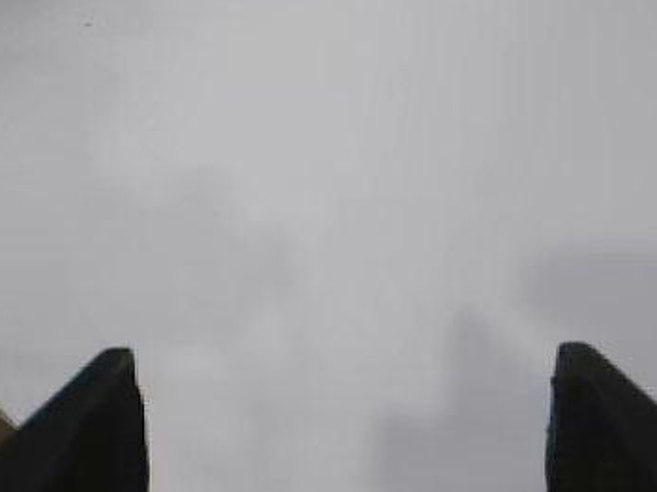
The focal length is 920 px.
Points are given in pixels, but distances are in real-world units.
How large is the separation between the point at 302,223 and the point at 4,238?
0.124 meters

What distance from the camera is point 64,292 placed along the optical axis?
37.6 centimetres

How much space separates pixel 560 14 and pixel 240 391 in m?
0.260

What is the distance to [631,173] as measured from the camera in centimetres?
41.8

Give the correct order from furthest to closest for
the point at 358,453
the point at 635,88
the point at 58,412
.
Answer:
the point at 635,88, the point at 358,453, the point at 58,412

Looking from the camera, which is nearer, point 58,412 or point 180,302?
point 58,412

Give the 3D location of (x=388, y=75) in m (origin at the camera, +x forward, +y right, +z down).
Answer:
(0.444, 0.029, -0.083)

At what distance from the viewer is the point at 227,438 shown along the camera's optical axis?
347mm

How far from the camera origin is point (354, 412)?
1.161 ft

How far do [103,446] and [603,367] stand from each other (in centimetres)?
5.8

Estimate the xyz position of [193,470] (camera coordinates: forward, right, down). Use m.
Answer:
(0.340, -0.049, 0.082)

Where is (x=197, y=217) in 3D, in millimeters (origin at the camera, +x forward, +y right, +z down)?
(397, -56, -12)

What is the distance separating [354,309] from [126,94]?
0.504ft

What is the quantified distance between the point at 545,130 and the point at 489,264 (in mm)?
81

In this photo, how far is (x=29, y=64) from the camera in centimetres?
43.9

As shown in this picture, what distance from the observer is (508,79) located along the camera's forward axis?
0.445 m

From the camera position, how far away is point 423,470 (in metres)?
0.343

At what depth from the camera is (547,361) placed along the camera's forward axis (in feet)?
1.203

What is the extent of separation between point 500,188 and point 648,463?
330mm

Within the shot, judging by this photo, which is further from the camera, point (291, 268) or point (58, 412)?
point (291, 268)

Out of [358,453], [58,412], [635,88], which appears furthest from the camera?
[635,88]

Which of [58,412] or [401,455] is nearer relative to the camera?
[58,412]

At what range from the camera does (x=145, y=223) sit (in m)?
0.394
